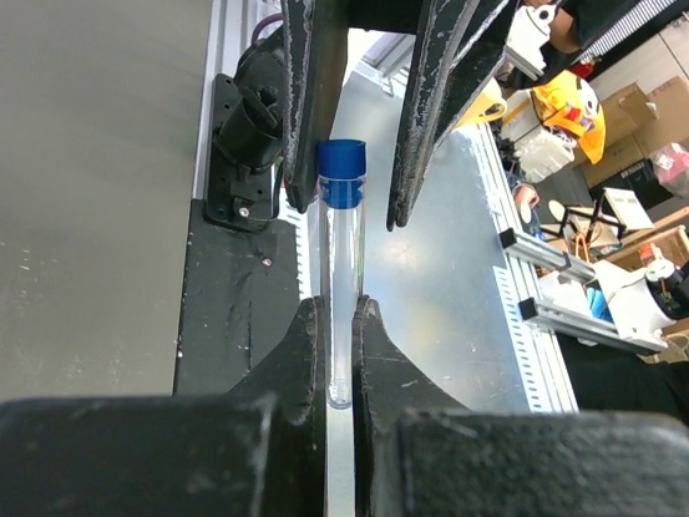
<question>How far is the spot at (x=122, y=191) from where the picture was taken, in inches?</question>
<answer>16.3 inches</answer>
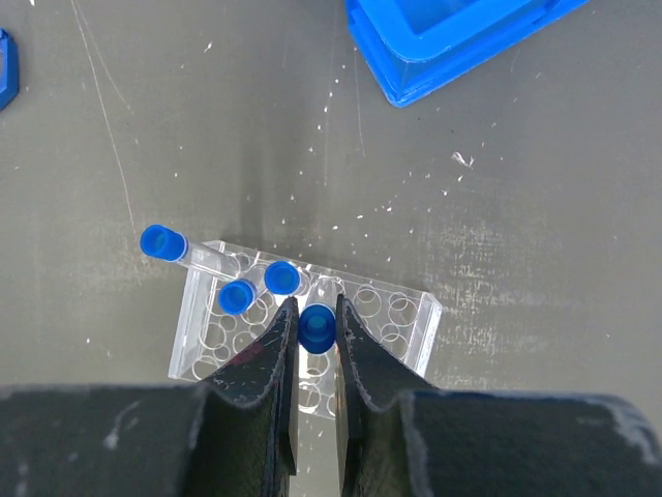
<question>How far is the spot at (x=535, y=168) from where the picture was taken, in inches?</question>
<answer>9.0 inches</answer>
